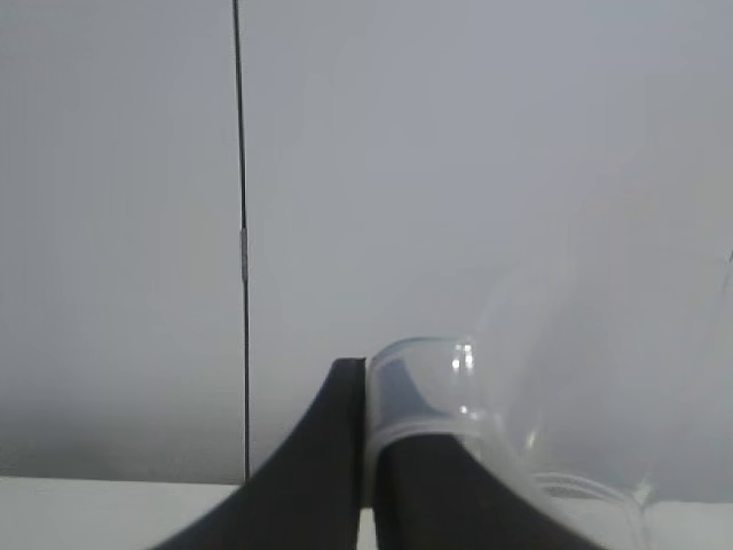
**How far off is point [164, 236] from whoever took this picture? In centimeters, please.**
Point [164, 236] is at a depth of 47.2 cm.

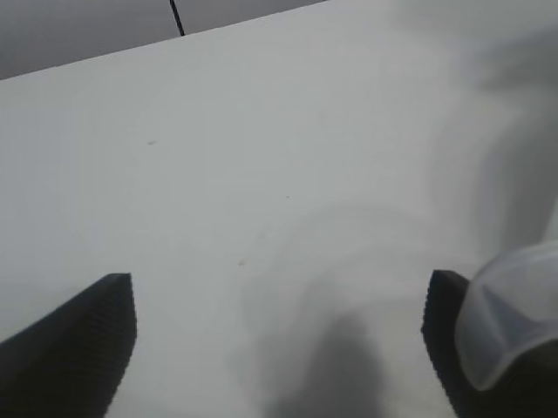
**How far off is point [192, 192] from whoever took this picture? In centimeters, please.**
Point [192, 192] is at a depth of 22.4 cm.

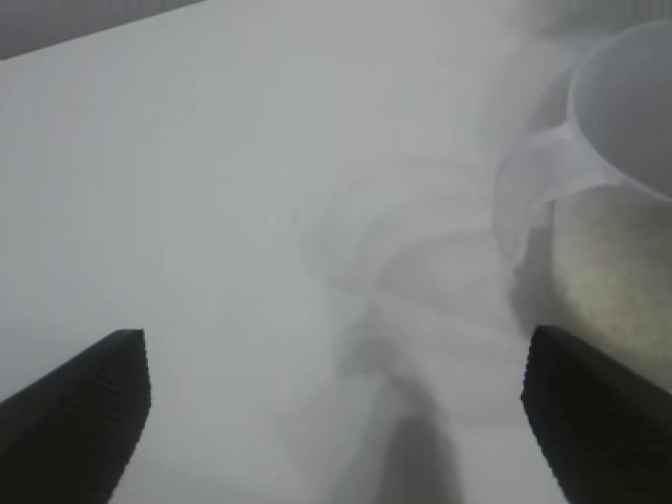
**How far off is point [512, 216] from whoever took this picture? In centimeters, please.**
Point [512, 216] is at a depth of 20.8 cm.

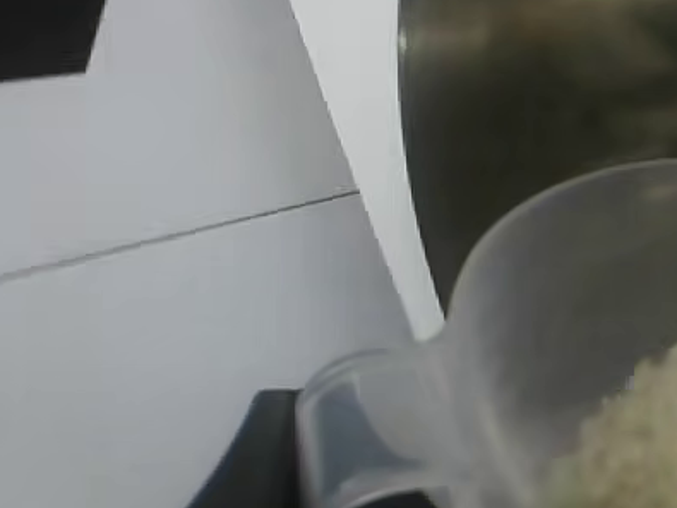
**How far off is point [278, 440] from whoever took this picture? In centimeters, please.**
Point [278, 440] is at a depth of 10.2 cm.

